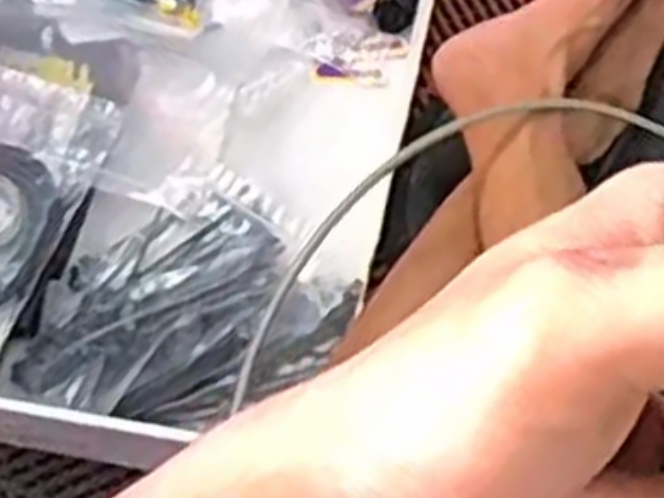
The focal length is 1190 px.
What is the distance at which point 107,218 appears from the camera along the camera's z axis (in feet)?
3.337

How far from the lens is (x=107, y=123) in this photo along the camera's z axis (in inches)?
40.62

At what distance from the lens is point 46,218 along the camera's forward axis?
996mm

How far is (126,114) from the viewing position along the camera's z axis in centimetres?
103.4

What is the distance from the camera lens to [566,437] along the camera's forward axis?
0.173 m

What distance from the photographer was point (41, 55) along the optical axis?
41.55 inches

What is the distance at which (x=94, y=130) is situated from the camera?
102.9 cm
